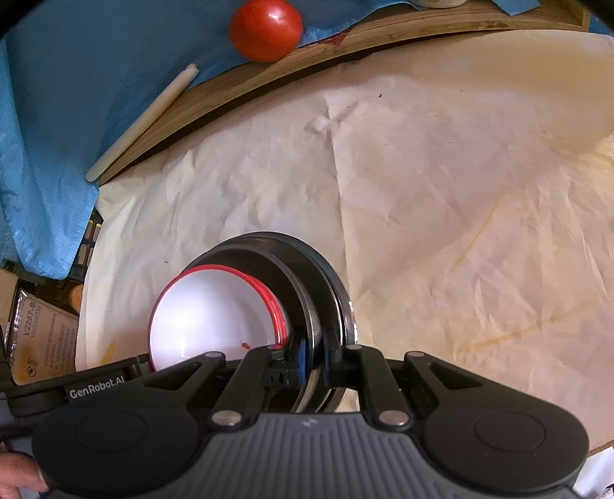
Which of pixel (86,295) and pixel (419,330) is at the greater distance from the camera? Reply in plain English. I think pixel (86,295).
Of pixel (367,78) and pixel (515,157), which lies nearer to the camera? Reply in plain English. Pretty sure it's pixel (515,157).
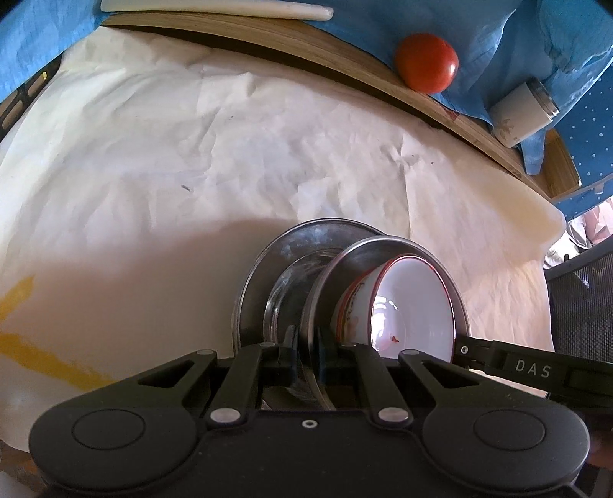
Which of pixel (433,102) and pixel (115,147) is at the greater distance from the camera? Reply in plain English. I think pixel (433,102).
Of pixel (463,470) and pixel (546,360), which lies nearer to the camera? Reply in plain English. Pretty sure it's pixel (463,470).
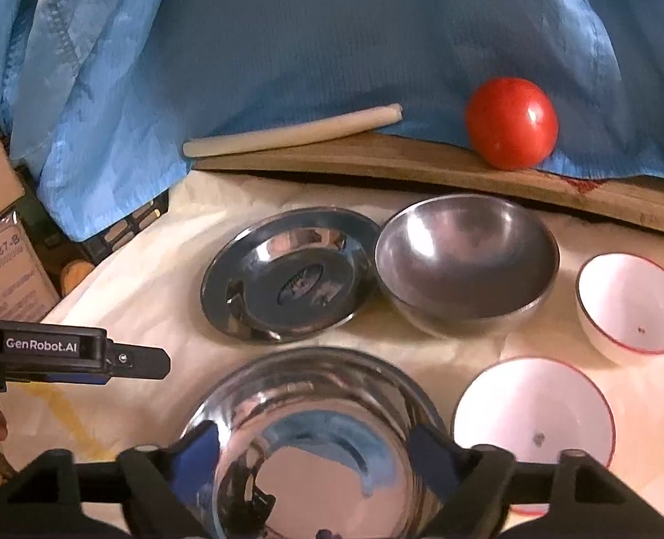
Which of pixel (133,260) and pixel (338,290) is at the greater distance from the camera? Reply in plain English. I think pixel (133,260).
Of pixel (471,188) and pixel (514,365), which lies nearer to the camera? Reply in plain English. Pretty sure it's pixel (514,365).
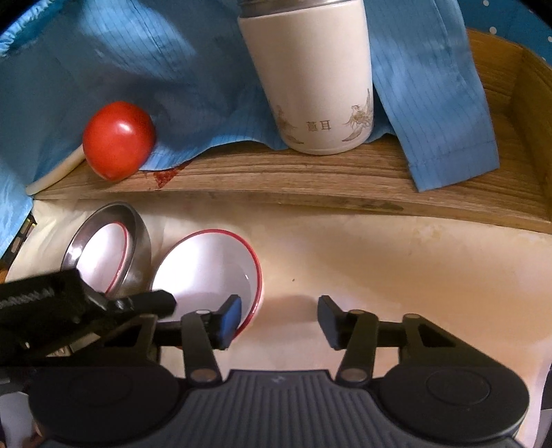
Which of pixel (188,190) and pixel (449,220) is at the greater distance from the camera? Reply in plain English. I think pixel (188,190).
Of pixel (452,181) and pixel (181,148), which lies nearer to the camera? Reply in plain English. Pretty sure it's pixel (452,181).
